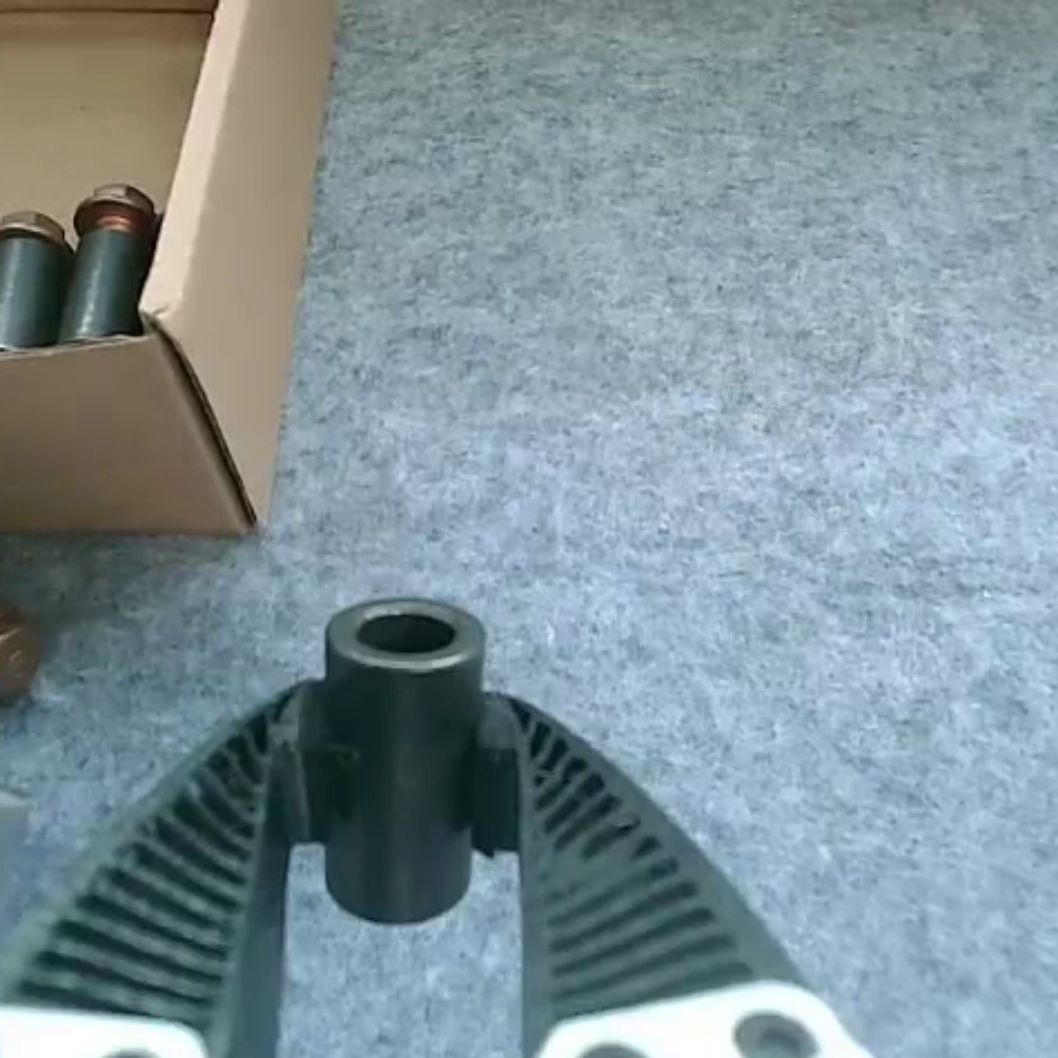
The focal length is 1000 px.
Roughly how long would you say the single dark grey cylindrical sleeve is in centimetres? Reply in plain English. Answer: Roughly 3.9 cm.
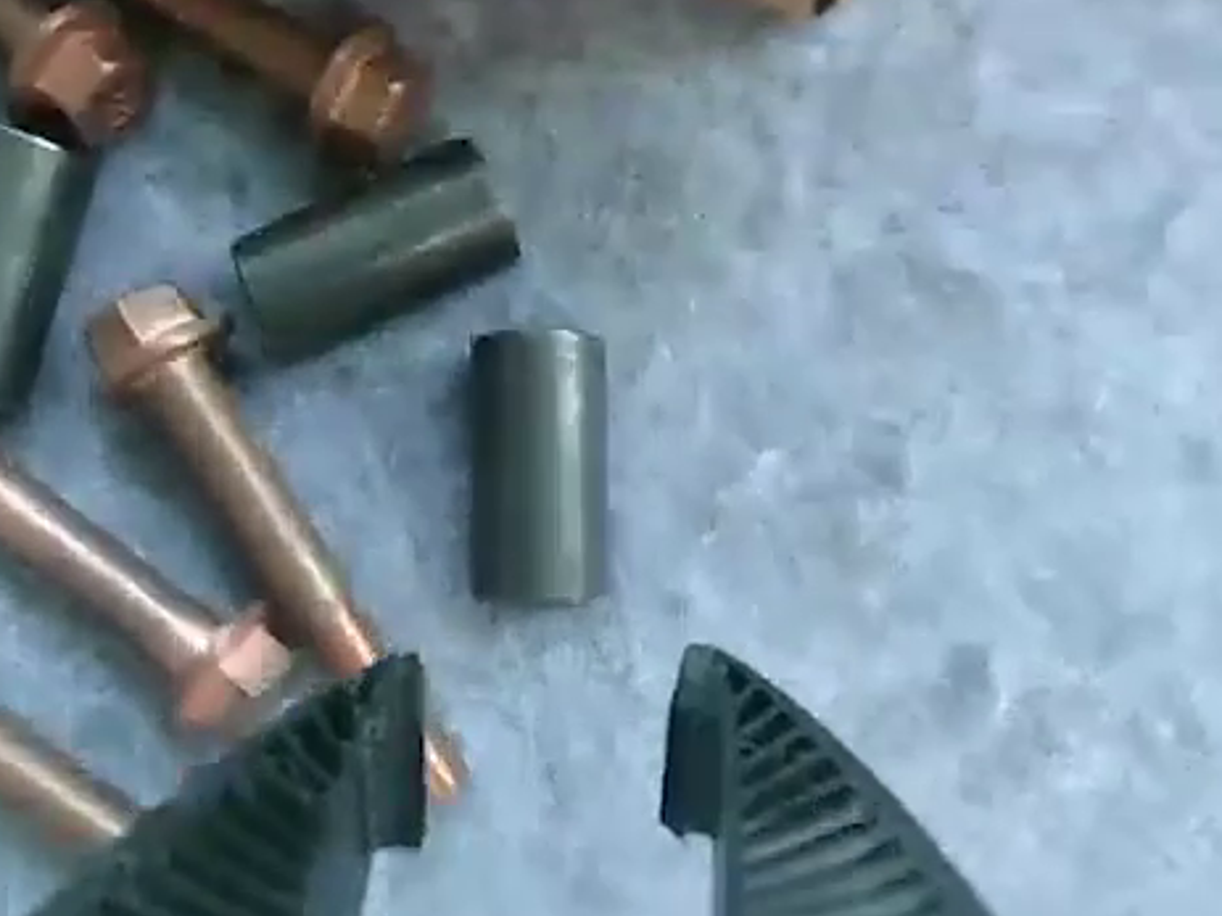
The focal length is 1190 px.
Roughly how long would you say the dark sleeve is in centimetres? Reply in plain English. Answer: Roughly 3.6 cm.
